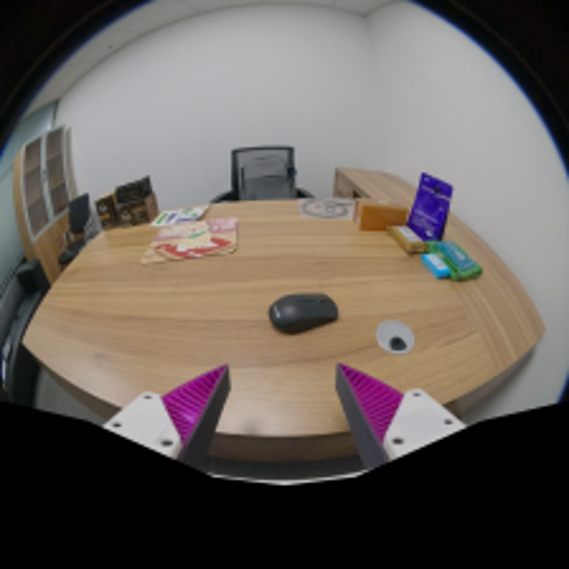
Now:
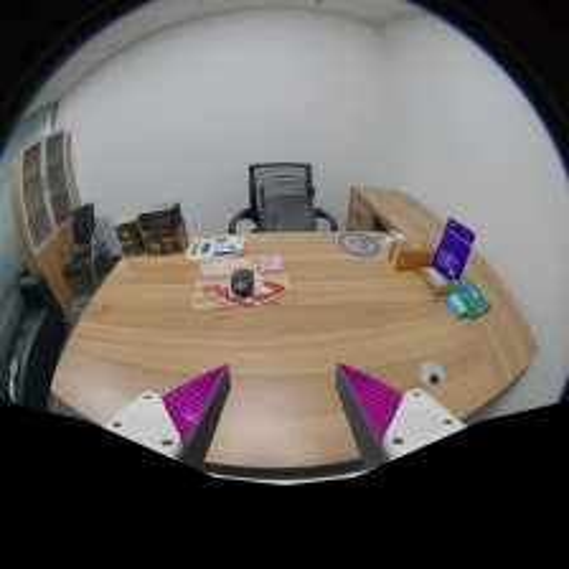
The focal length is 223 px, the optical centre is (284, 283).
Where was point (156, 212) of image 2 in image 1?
[128, 184]
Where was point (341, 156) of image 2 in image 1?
[328, 141]
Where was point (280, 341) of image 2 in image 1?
[208, 288]
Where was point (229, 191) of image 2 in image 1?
[217, 178]
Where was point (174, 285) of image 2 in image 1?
[133, 247]
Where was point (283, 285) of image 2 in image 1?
[228, 240]
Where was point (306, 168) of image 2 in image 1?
[288, 151]
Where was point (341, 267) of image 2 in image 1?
[297, 226]
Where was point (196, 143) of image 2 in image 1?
[185, 133]
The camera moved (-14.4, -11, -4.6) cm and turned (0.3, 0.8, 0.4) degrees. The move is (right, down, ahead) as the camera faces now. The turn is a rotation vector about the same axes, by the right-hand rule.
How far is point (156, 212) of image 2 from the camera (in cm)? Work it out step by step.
Match in image 1: (128, 184)
Lens distortion: too large to triangulate
Estimated depth ≈ 62.0 cm
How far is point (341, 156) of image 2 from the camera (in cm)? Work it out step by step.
Match in image 1: (328, 141)
Lens distortion: too large to triangulate
Estimated depth ≈ 159.5 cm
